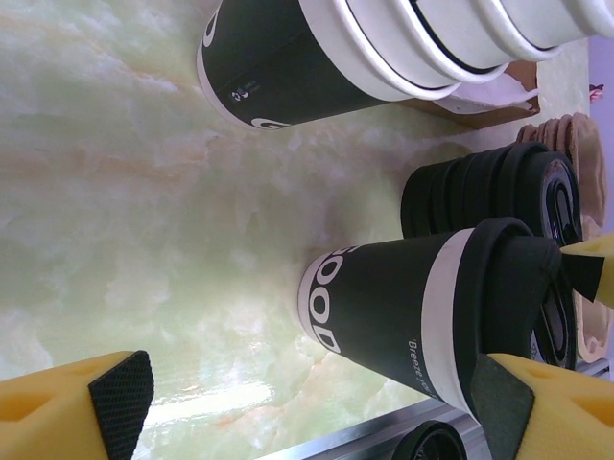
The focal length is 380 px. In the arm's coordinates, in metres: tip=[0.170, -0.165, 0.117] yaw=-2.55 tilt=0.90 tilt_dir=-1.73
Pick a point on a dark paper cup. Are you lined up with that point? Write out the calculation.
Dark paper cup: at (403, 310)
Going straight down, the gripper lands at: (163, 308)
Error right in the picture ≈ 0.070 m
Error up in the picture ≈ 0.002 m
Picture right, in the arm's axes = (cos(yaw), sin(yaw)) = (cos(-2.55), sin(-2.55)) = (-0.830, -0.558)
Picture up, in the arm's axes = (-sin(yaw), cos(yaw)) = (0.558, -0.830)
Move = error right × picture right + error up × picture up = 0.070 × (-0.830, -0.558) + 0.002 × (0.558, -0.830) = (-0.057, -0.041) m
New position = tip + move = (0.170, -0.165) + (-0.057, -0.041) = (0.113, -0.206) m
Distance to move = √((-0.057)² + (-0.041)²) = 0.070 m
Lined up (within 0.02 m)? 0.070 ≥ 0.02, so no
